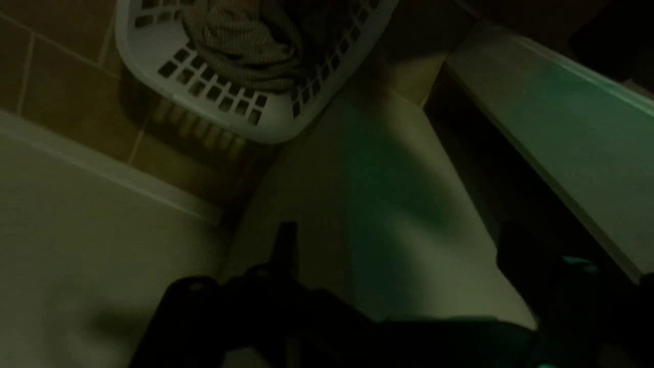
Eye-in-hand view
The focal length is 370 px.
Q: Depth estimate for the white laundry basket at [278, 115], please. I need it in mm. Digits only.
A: 859
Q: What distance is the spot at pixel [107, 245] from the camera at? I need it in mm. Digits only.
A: 985
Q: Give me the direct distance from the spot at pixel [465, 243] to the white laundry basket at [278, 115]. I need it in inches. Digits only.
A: 20.5
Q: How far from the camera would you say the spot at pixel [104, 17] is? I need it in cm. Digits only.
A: 92.2
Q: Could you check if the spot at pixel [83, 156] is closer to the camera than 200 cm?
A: Yes
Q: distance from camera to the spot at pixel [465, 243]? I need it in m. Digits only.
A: 0.506
